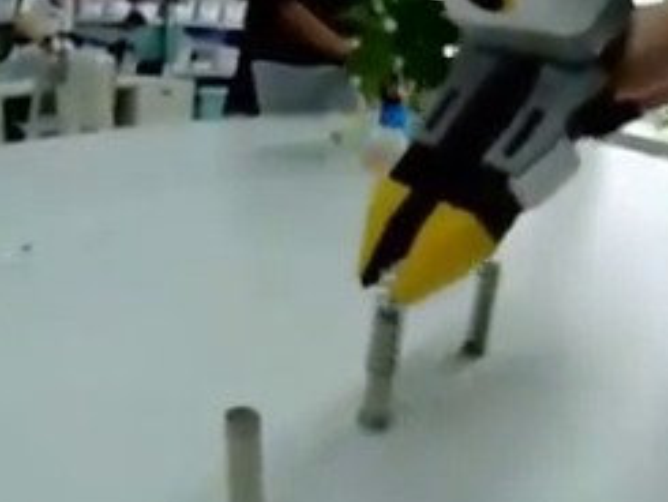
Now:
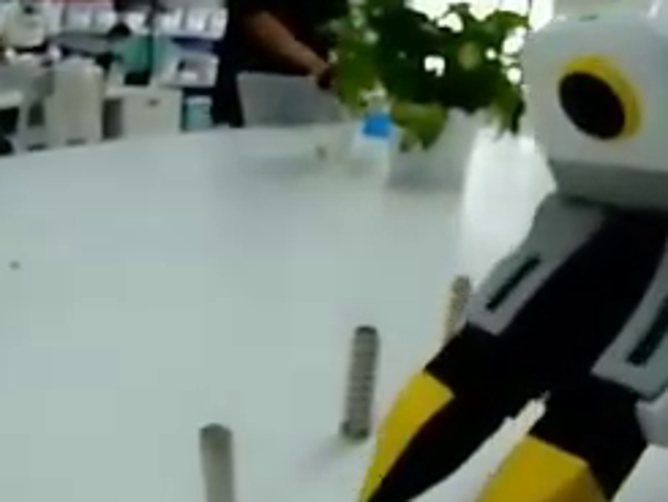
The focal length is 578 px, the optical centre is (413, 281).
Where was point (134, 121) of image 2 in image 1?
[148, 110]
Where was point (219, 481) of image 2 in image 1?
[243, 467]
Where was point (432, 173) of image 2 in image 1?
hidden
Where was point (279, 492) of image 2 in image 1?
[303, 480]
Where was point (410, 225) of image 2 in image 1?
hidden
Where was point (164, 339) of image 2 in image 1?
[182, 324]
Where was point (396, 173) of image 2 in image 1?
hidden
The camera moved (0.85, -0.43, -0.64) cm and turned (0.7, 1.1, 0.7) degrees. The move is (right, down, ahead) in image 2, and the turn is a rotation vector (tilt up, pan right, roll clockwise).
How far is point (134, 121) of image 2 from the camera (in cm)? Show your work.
Same point in image 1: (148, 110)
Lens distortion: too large to triangulate
Estimated depth ≈ 280.1 cm
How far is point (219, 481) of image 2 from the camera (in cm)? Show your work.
Same point in image 1: (243, 467)
Lens distortion: too large to triangulate
Estimated depth ≈ 18.0 cm
